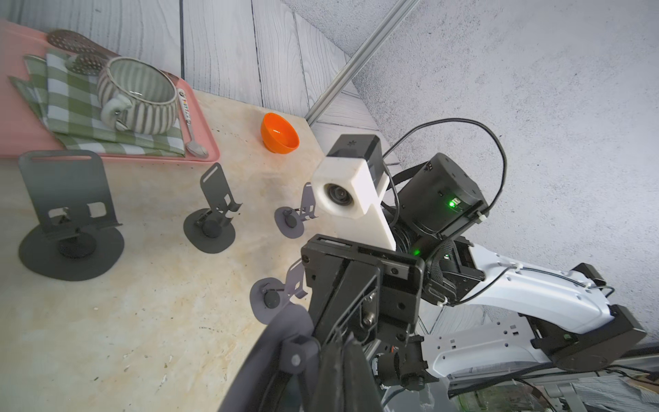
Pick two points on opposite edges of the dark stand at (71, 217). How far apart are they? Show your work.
Real span ≈ 14.7 cm
Opposite edges: (71, 150), (71, 280)
Apparent span = 280 - 150 = 130 px
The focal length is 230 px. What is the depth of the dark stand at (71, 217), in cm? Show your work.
Depth = focal length * real span / apparent span = 230 * 14.7 / 130 = 26.0 cm
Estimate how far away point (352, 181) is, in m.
0.127
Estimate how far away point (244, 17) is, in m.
0.496
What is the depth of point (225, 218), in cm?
38.6
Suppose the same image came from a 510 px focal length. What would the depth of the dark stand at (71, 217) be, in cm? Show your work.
Depth = focal length * real span / apparent span = 510 * 14.7 / 130 = 57.7 cm
